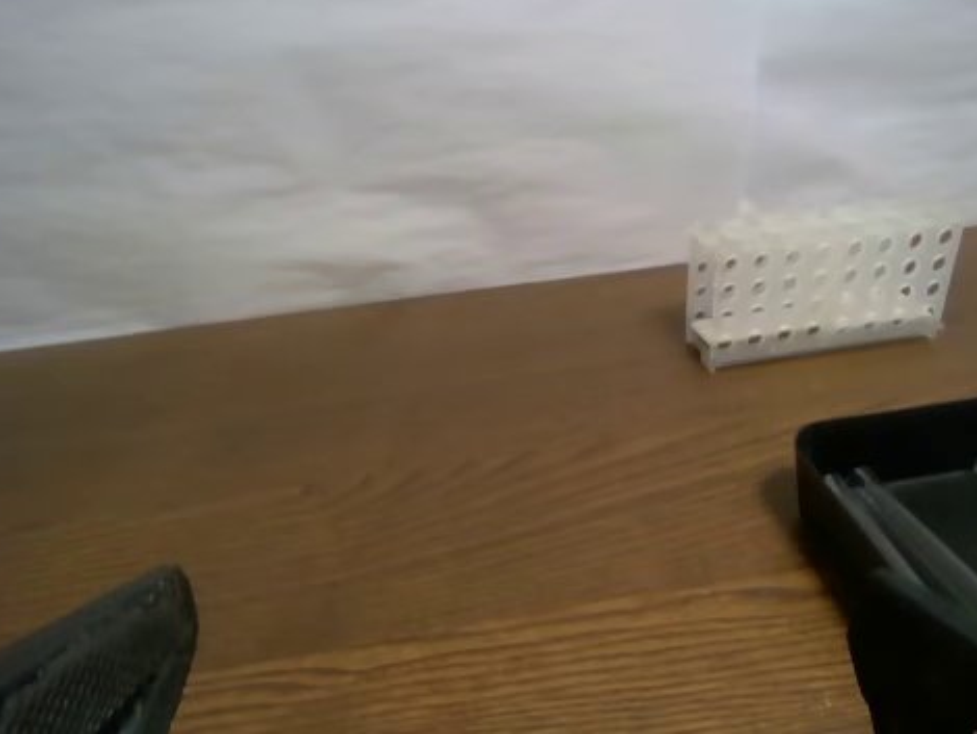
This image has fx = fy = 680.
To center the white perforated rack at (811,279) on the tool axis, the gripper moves 19.2cm to the right and 8.1cm down.
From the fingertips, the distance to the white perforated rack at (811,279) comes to 43.0cm.
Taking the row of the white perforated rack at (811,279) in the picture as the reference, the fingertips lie below it.
